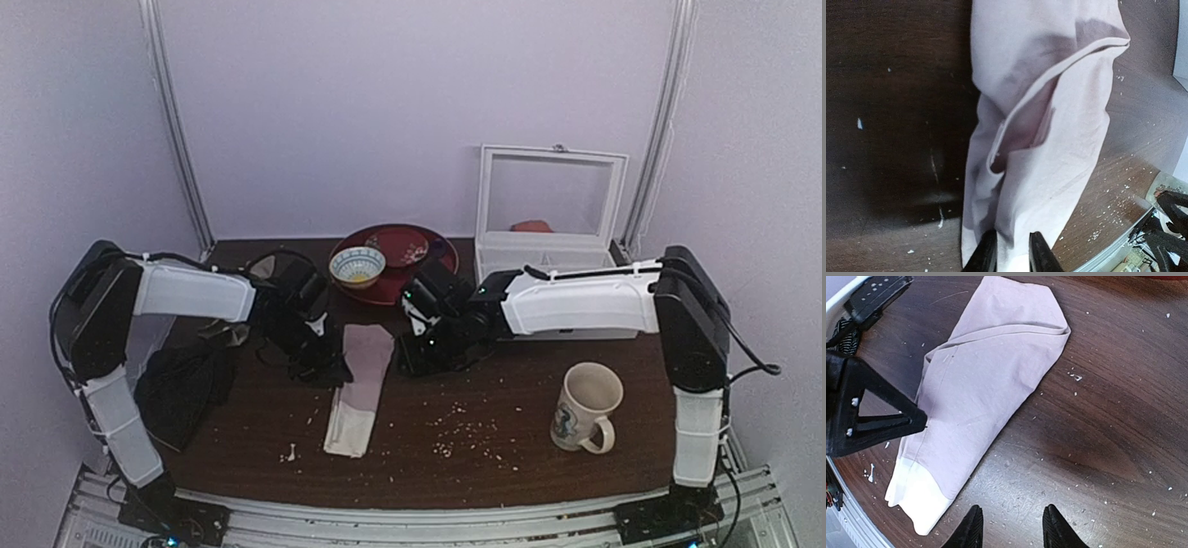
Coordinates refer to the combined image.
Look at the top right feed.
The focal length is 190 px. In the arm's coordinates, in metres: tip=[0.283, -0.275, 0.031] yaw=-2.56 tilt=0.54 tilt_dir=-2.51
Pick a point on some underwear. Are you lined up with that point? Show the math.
Underwear: at (1051, 113)
Spot straight below the gripper: (1012, 236)
Error right in the picture ≈ 0.027 m
Error up in the picture ≈ 0.063 m
Picture right, in the arm's axes = (cos(yaw), sin(yaw)) = (cos(-2.56), sin(-2.56)) = (-0.836, -0.549)
Picture up, in the arm's axes = (-sin(yaw), cos(yaw)) = (0.549, -0.836)
Move = error right · picture right + error up · picture up = 0.027 · (-0.836, -0.549) + 0.063 · (0.549, -0.836) = (0.012, -0.067) m
New position = tip + move = (0.283, -0.275) + (0.012, -0.067) = (0.295, -0.342) m
Length of the move = √(0.012² + (-0.067)²) = 0.068 m
Lined up (within 0.02 m)? 0.068 ≥ 0.02, so no
